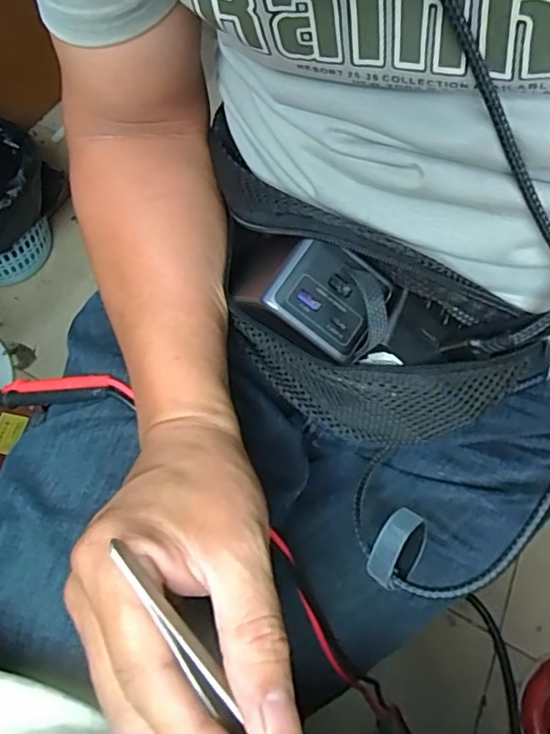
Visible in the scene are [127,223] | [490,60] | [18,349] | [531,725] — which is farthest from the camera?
[18,349]

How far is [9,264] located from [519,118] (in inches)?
37.07

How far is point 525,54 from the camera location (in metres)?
0.19

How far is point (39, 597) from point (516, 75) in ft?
0.98

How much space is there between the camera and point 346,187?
0.28 meters

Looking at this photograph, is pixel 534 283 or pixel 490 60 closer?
pixel 490 60

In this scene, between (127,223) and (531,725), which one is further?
(531,725)

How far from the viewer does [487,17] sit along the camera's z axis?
0.18 meters

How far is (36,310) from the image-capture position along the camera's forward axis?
1.02 m

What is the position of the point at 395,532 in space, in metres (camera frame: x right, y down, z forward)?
(0.056, 0.075, 0.304)

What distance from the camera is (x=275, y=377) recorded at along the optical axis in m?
0.36

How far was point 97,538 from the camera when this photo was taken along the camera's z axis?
22.5cm

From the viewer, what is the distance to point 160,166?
0.33 metres

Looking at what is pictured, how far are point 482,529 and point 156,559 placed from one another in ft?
0.75

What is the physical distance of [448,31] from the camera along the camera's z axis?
192 mm

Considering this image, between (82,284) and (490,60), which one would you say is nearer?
(490,60)

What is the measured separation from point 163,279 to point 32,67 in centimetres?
102.8

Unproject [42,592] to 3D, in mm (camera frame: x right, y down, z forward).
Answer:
(-109, 101, 291)

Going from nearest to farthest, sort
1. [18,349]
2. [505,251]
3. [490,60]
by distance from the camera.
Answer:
[490,60] → [505,251] → [18,349]

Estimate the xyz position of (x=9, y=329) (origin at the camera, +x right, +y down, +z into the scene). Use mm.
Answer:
(-458, -70, 987)

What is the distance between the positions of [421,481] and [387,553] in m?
0.08

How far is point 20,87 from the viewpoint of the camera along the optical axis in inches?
42.21

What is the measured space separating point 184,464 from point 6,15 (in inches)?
42.45
